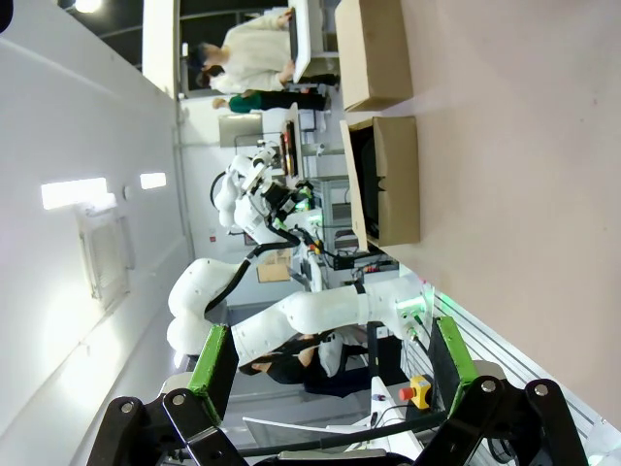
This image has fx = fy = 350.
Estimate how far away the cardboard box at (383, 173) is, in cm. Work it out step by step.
Actual size ≈ 23.9 cm
Edges: (377, 116), (392, 245)
Size in pixels = √((392 - 377)² + (245 - 116)²) = 130 px
Distance from the camera = focal length · actual size / size in pixels = 350 · 23.9 / 130 = 64.3 cm
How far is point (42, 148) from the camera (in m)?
1.820
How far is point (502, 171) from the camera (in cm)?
39.5
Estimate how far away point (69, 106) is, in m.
2.151
